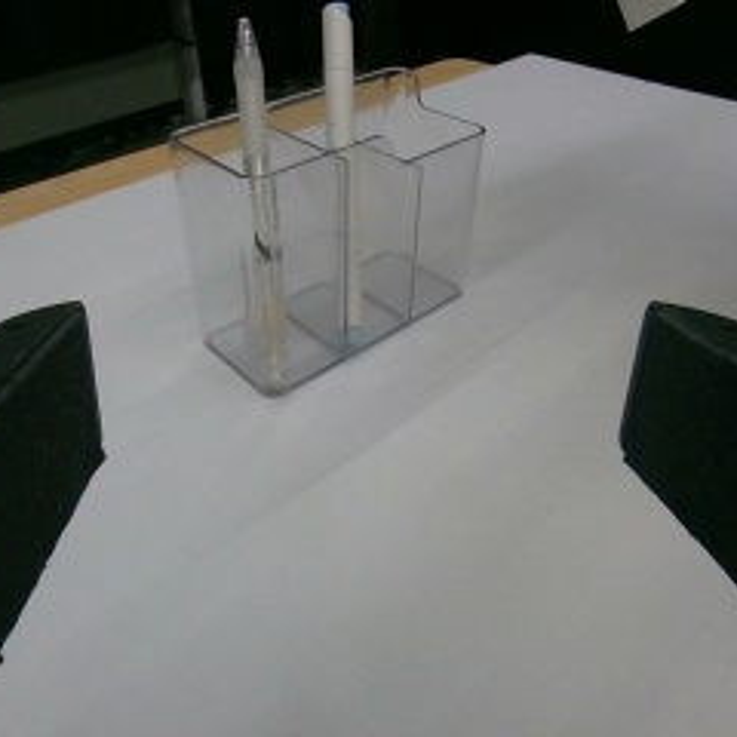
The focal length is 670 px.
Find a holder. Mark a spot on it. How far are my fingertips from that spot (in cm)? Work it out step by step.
Where the fingertips would meet: at (372, 381), depth: about 11.2 cm
Holder: at (360, 210), depth: about 26.5 cm
Ahead = object depth - fingertip depth = 26.5 - 11.2 = 15.3 cm
Right of the fingertips: about 0.9 cm
Down from the fingertips: about -6.5 cm
Total distance = sqrt(ahead^2 + right^2 + down^2) = sqrt(15.3^2 + 0.9^2 + (-6.5)^2) = 16.6 cm
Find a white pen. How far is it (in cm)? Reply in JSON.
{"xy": [342, 38], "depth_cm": 27.9}
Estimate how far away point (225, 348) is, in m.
0.307
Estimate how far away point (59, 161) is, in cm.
217.3
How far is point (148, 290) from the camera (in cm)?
36.6
